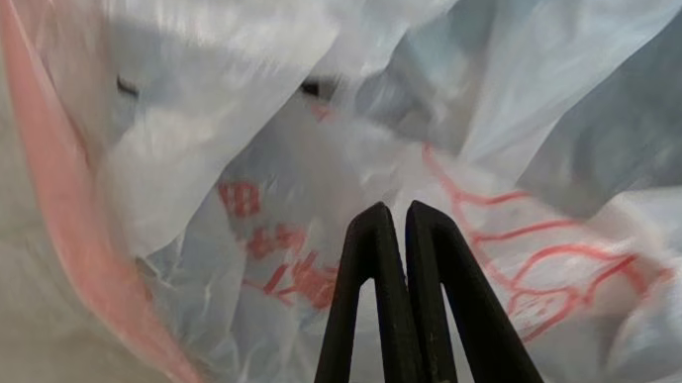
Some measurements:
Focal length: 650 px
The spot at (x=35, y=306) is farther from the camera than the spot at (x=501, y=202) by 17.0 centimeters.
The spot at (x=597, y=142) is farther from the camera than the spot at (x=565, y=67) by 4.4 centimeters.
The spot at (x=552, y=189) is farther from the camera than the spot at (x=537, y=294) by 4.0 centimeters.
The distance from the camera to the spot at (x=624, y=182) is 26.5 centimeters.
As the crow flies, the spot at (x=552, y=189) to the spot at (x=501, y=202) is 3.9 centimeters.
